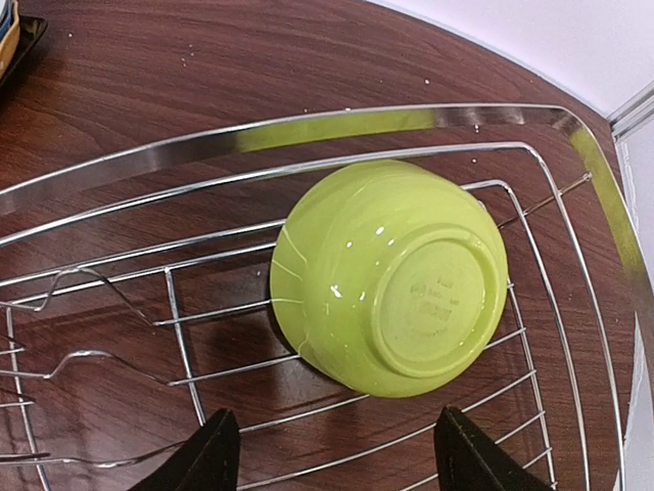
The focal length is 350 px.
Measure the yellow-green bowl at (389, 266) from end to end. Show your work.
Actual span ≈ 9.0 cm
Endpoints: (338, 380), (439, 177)
Apparent span = √((439 - 338)² + (380 - 177)²) = 227 px
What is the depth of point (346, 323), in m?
0.118
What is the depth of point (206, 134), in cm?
9.5
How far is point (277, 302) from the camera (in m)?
0.147
